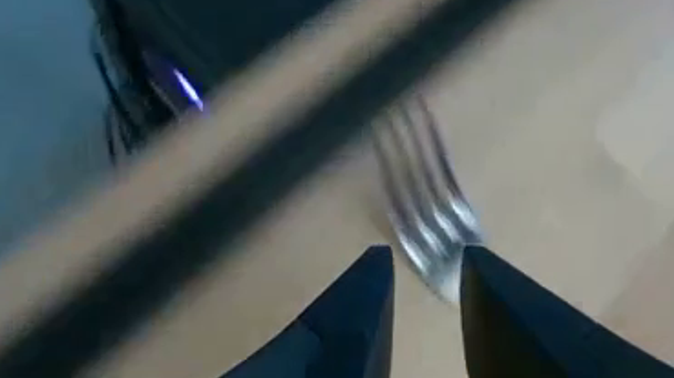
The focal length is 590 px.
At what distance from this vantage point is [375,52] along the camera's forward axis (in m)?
0.181

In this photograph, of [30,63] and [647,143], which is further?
[647,143]

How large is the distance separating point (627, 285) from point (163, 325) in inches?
6.21

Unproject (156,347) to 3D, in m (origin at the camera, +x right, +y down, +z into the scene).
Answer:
(-0.050, 0.044, 0.167)

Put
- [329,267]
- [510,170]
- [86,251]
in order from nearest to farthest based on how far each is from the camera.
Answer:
[86,251], [329,267], [510,170]

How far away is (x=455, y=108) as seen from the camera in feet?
0.664

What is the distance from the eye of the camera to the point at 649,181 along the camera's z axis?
8.59 inches

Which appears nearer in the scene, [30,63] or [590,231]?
[30,63]

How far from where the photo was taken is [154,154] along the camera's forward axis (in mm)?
162

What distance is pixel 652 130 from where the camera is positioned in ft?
0.730

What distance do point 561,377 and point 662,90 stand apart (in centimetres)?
20.6

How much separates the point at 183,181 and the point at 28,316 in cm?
4.9

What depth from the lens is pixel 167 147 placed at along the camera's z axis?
0.535 ft

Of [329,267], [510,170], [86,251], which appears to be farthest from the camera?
[510,170]

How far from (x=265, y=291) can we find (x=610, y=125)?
14.2 cm

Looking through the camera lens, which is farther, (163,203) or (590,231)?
(590,231)

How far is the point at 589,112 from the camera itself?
0.216 m

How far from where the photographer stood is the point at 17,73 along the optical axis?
0.162m

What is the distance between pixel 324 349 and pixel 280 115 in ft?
0.369

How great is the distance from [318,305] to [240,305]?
0.332ft

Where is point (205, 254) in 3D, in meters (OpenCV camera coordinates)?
(-0.036, 0.018, 0.163)

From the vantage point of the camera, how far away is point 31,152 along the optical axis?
0.156 m

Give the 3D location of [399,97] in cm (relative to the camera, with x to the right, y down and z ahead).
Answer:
(2.0, -2.9, 18.7)
